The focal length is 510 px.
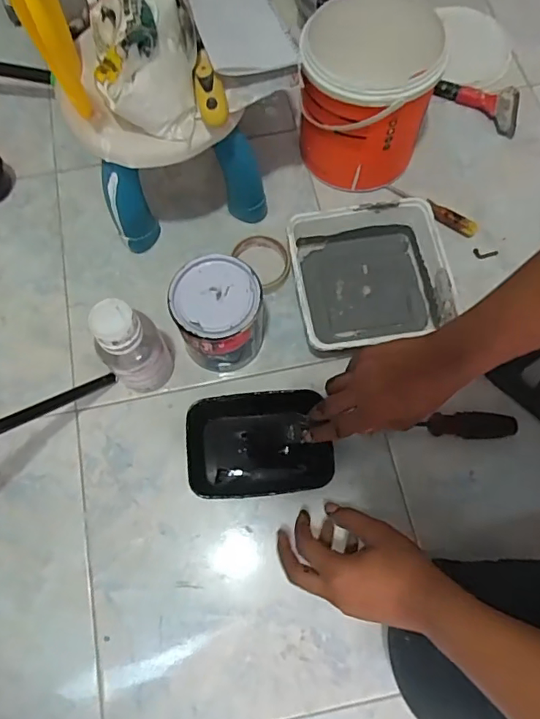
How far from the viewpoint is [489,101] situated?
818 mm

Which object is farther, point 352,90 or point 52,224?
point 52,224

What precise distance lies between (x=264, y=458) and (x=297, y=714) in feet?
0.910

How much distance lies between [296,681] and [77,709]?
0.245m

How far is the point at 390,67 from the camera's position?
0.708 meters

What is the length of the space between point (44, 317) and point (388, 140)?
53.1 centimetres

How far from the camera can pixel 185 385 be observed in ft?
2.253

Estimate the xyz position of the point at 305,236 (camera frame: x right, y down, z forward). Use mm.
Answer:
(50, -174, 727)

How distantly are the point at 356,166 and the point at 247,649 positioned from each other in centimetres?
63.8

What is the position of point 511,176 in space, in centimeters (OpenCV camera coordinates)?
(36.2, -27.5, 77.7)

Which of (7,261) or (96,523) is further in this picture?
(7,261)

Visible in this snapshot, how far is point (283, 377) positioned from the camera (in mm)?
698

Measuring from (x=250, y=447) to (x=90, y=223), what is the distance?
41.6 centimetres

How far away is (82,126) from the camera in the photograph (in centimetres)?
56.8

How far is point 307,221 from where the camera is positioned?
27.50 inches

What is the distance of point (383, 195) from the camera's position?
77.3 centimetres

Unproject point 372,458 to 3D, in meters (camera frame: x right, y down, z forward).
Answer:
(0.128, 0.124, 0.656)

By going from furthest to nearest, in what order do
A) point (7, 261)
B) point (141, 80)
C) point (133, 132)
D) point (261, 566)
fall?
point (7, 261)
point (261, 566)
point (133, 132)
point (141, 80)

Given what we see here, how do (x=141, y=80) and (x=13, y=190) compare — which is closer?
(x=141, y=80)

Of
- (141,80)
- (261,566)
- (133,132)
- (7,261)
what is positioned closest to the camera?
(141,80)

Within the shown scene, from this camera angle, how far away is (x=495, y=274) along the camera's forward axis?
2.408 ft

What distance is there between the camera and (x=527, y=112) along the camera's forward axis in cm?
81.5

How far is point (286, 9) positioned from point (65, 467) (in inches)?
34.57
